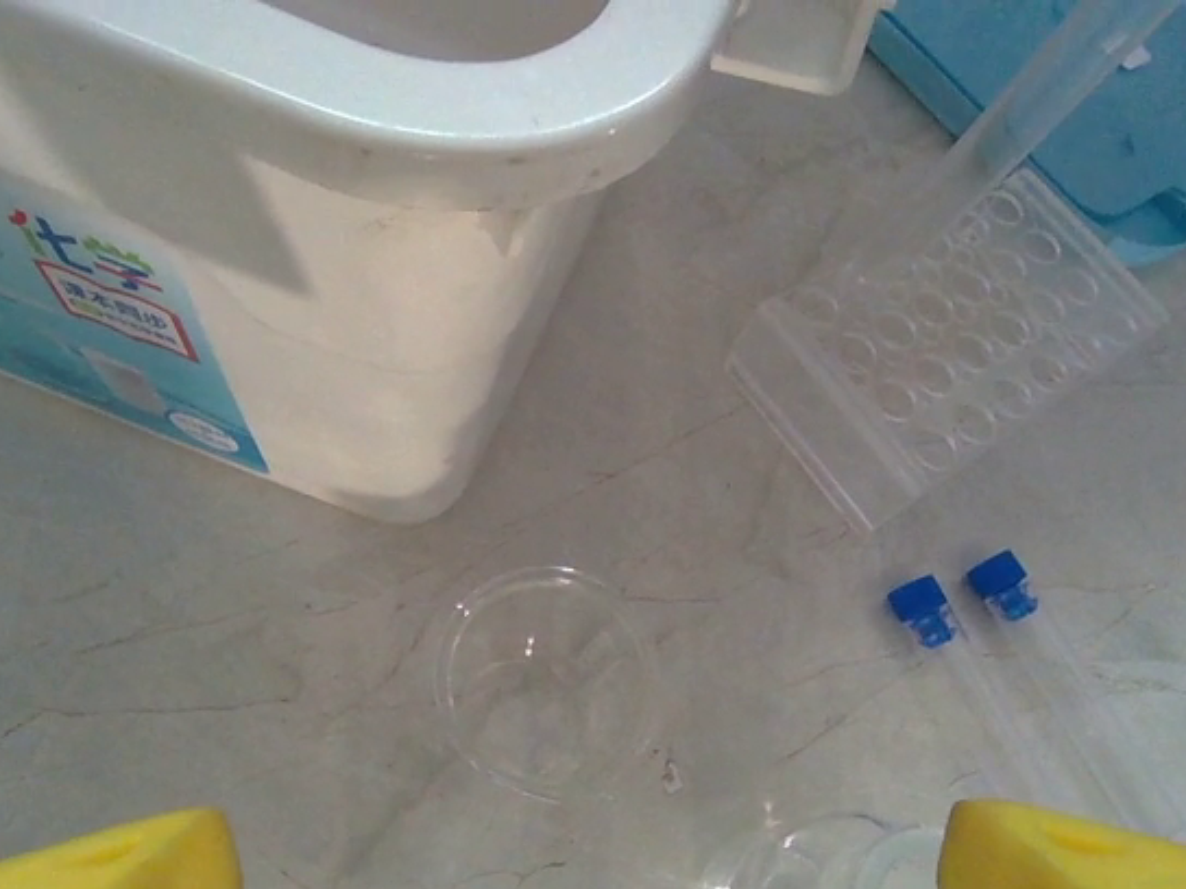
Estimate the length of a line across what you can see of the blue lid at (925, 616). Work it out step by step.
Actual size ≈ 2.1 cm
Opposite edges: (908, 582), (939, 645)
Size in pixels = sqrt((939 - 908)^2 + (645 - 582)^2) = 70 px
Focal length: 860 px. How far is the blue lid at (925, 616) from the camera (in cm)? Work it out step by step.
Depth = focal length * actual size / size in pixels = 860 * 2.1 / 70 = 25.8 cm
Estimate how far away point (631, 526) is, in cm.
26.3
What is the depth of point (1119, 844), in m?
0.077
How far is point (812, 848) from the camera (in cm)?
23.5
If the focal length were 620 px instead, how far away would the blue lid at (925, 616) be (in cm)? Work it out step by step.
Depth = focal length * actual size / size in pixels = 620 * 2.1 / 70 = 18.6 cm
